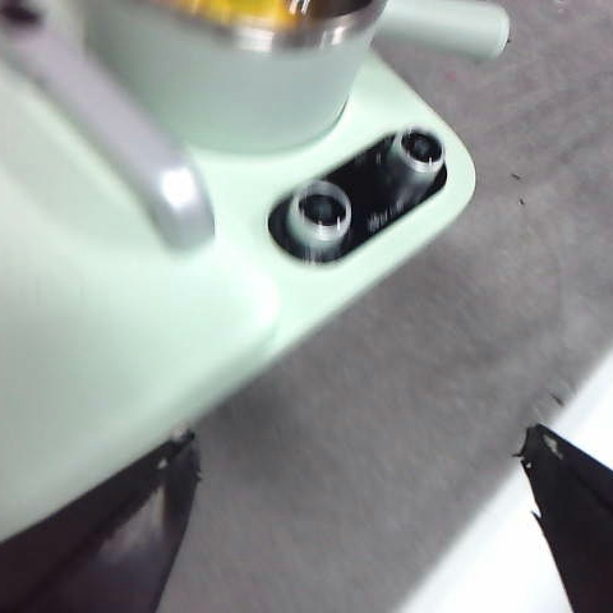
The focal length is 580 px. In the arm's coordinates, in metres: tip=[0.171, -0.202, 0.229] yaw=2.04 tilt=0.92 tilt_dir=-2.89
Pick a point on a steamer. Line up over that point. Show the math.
Steamer: at (240, 77)
Where the gripper would land: (256, 566)
Gap right in the picture ≈ -0.039 m
Gap up in the picture ≈ 0.198 m
Picture right, in the arm's axes = (cos(yaw), sin(yaw)) = (cos(2.04), sin(2.04)) = (-0.452, 0.892)
Picture up, in the arm's axes = (-sin(yaw), cos(yaw)) = (-0.892, -0.452)
Move = gap right × picture right + gap up × picture up = -0.039 × (-0.452, 0.892) + 0.198 × (-0.892, -0.452) = (-0.159, -0.124) m
Goal = tip + move = (0.171, -0.202) + (-0.159, -0.124) = (0.012, -0.326) m
Distance to move = √((-0.159)² + (-0.124)²) = 0.202 m
Lined up to begin with (within 0.02 m)? 0.202 ≥ 0.02, so no
